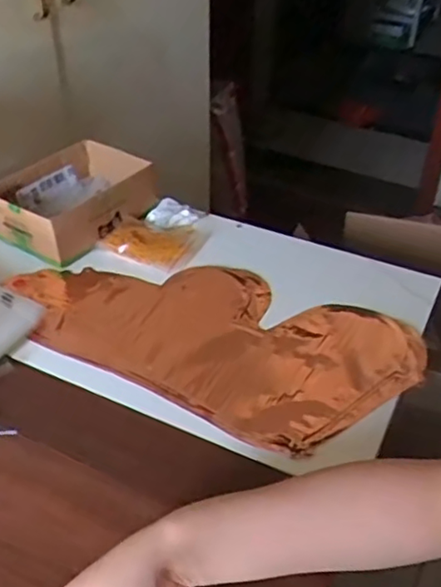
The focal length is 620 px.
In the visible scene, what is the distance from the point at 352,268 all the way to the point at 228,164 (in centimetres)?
184.1

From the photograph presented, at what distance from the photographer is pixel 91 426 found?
0.587 meters

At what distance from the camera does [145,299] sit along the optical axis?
744 mm

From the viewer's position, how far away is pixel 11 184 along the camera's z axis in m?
0.838

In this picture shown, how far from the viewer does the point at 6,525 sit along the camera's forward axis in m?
0.504

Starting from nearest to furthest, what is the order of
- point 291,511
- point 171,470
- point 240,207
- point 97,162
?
point 291,511
point 171,470
point 97,162
point 240,207

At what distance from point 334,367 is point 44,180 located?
1.569 feet

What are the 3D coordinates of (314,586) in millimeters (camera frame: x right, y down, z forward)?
(69, 214, 451)

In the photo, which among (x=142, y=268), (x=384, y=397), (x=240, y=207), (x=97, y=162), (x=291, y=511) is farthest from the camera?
(x=240, y=207)

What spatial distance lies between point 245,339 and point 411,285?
0.863 ft

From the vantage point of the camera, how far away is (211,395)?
0.617 m

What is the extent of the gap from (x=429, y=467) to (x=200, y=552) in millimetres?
175

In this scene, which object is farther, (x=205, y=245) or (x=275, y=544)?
(x=205, y=245)

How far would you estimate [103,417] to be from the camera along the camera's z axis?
595mm

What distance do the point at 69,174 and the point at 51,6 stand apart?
0.778 feet

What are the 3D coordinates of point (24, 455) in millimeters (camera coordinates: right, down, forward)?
(-177, 146, 557)

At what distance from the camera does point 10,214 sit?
2.497 ft

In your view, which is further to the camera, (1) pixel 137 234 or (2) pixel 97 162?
(2) pixel 97 162

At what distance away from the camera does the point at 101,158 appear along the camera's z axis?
88.6cm

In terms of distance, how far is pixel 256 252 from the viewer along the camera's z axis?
83.0 centimetres

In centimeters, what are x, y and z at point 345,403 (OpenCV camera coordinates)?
(12.4, 11.0, 61.5)

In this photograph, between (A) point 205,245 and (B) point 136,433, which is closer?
(B) point 136,433

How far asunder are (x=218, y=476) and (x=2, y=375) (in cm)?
24.3
